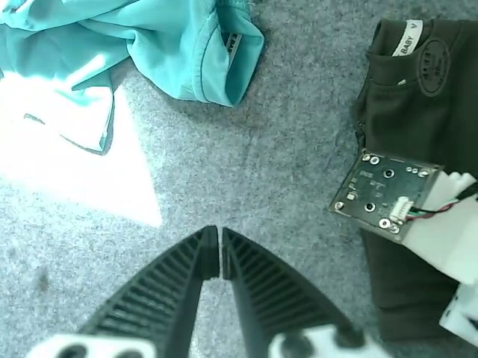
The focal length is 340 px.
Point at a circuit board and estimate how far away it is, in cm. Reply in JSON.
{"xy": [379, 178], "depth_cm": 15.9}
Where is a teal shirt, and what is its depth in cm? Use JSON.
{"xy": [60, 46], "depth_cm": 26.7}
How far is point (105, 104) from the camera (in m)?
0.268
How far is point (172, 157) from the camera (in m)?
0.267
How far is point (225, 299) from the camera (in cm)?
25.8
